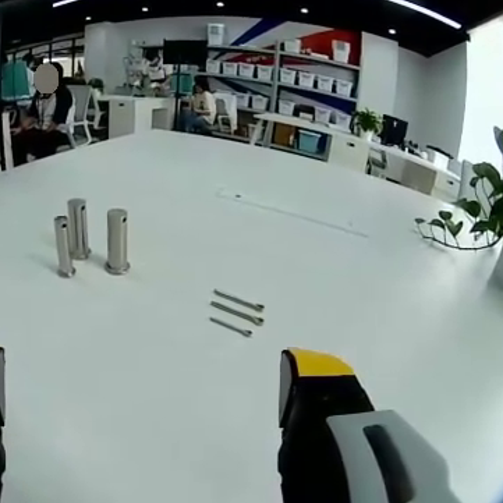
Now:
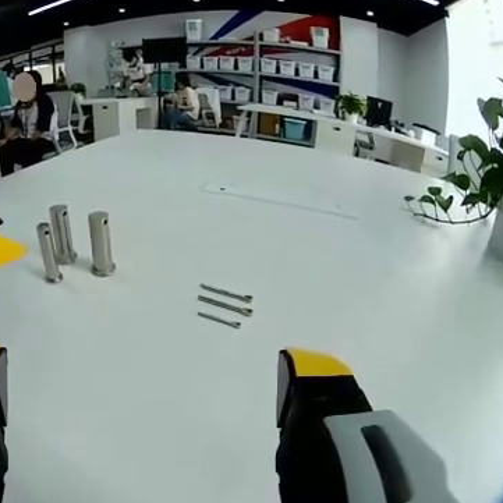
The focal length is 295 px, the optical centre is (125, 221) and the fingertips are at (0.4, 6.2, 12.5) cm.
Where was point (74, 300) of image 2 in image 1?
[87, 296]
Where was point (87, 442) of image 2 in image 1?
[92, 443]
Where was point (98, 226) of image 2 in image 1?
[116, 223]
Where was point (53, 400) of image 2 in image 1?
[60, 398]
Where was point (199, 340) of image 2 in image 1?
[208, 346]
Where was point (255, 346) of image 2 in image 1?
[264, 354]
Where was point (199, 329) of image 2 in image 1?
[209, 334]
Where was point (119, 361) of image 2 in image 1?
[129, 362]
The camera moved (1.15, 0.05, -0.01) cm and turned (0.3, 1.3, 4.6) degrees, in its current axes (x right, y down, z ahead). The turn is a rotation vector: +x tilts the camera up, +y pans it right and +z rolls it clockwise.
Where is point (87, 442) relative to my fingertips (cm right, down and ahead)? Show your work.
Same point in image 1: (92, 443)
Lens distortion: too large to triangulate
Depth by eye ~ 14.2 cm
Right of the camera ~ -2.4 cm
Down from the camera ~ 13.5 cm
From the fingertips = (right, down, depth) - fingertips = (-2.4, 13.5, 14.2) - (0.4, 6.2, 12.5) = (-2.8, 7.3, 1.7) cm
Between the fingers? no
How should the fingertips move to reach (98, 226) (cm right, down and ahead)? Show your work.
Same point in image 1: (116, 223)
Lens distortion: small
Corrected for the turn = (116, 223) rotated by (-0.3, -1.3, -4.6) degrees = (110, 226)
Shift in x = 110 - 98 = 12 px
Pixels from centre = 110 - 125 = -15 px
Depth = (focal length * move right - pixels from centre * move ahead) / shift = (295 * 1.15 - (-15) * (-0.01)) / 12 = (339.25 - 0.15) / 12 = 339.1 / 12 = 28.3 cm
Right of the camera = (x - centre x) * depth / focal length = (98 - 125) * 28.3 / 295 = -2.6 cm
Down from the camera = (y - centre y) * depth / focal length = (226 - 221) * 28.3 / 295 = 0.5 cm
From the fingertips = (right, down, depth) - fingertips = (-2.6, 0.5, 28.3) - (0.4, 6.2, 12.5) = (-3.0, -5.7, 15.8) cm
Between the fingers? no
